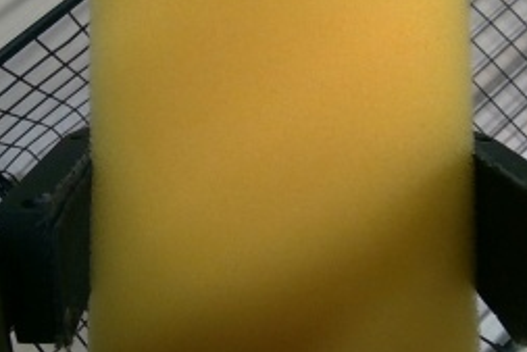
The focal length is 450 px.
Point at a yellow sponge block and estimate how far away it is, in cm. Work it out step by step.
Location: (284, 113)
Edges: (92, 141), (469, 141)
Size in pixels = 469 − 92 = 377 px
Physical size ≈ 6.6 cm
Distance from the camera = focal length × physical size / size in pixels = 450 × 6.6 / 377 = 7.9 cm
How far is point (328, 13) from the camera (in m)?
0.08
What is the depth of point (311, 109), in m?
0.08
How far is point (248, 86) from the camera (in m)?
0.08
